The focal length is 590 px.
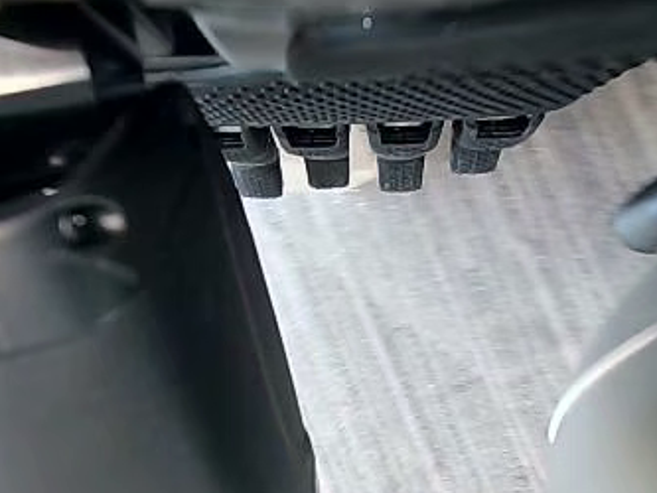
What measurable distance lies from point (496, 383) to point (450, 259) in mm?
149

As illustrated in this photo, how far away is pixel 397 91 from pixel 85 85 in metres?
0.039

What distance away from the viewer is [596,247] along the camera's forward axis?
591 mm

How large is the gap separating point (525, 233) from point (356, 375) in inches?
10.53

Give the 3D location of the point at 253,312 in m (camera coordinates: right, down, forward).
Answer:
(-0.008, 0.007, 0.063)

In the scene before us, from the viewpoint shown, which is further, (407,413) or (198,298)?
(407,413)

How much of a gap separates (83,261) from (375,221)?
2.181 ft

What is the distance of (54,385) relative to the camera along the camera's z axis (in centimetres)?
4.5

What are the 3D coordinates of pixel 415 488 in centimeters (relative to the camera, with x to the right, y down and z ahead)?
(10.6, 29.6, 70.2)

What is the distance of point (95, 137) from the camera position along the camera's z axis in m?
0.055

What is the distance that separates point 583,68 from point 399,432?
0.692 metres

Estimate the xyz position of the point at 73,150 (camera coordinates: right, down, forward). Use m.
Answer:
(-0.023, -0.008, 0.056)

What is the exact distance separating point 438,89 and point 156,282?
4.5 centimetres

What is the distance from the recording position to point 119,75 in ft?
0.186

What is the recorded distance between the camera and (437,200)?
0.669m

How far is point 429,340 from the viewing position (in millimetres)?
682

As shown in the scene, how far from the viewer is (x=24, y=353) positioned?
0.044 m

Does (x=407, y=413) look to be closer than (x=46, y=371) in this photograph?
No

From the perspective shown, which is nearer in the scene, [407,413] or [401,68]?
[401,68]

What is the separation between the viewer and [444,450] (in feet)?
2.238

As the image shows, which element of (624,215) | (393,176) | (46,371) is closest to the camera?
(46,371)

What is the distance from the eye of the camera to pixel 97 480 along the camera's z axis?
0.155 feet

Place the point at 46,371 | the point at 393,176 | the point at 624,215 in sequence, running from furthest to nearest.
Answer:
1. the point at 624,215
2. the point at 393,176
3. the point at 46,371
